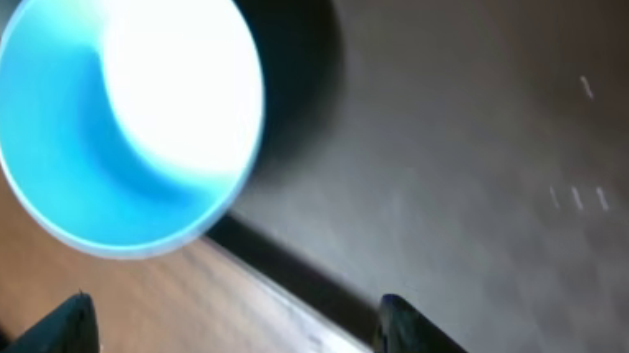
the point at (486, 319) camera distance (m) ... 0.212
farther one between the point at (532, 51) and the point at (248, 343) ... point at (248, 343)
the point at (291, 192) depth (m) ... 0.235
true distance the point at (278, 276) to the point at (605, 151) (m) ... 0.133
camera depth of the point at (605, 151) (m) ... 0.192
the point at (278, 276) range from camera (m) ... 0.242
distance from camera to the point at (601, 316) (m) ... 0.199
